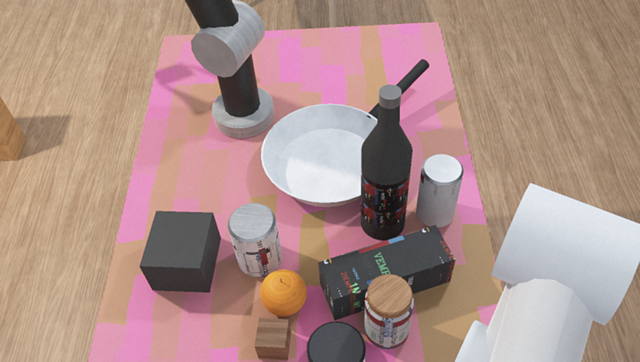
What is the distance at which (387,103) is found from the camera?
31.08 inches

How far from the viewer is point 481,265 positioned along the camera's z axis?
3.157ft

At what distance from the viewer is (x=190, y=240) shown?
0.929m

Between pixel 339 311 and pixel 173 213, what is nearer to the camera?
pixel 339 311

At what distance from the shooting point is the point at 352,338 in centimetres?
85.7

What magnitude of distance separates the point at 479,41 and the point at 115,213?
61.81 inches

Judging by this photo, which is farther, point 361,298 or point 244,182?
point 244,182

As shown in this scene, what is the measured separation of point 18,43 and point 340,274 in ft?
7.494

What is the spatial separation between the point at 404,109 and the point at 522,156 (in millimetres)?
997

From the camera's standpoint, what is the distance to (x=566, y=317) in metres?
0.559

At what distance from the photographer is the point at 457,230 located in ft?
3.306

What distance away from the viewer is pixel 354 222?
102.8 cm

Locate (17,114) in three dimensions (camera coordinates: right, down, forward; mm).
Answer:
(-1168, -258, 2298)

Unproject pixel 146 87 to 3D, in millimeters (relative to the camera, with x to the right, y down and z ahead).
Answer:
(-688, -373, 2362)

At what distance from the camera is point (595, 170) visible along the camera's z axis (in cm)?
198.7

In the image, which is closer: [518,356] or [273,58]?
[518,356]

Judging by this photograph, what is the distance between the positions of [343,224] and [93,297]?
107.1cm
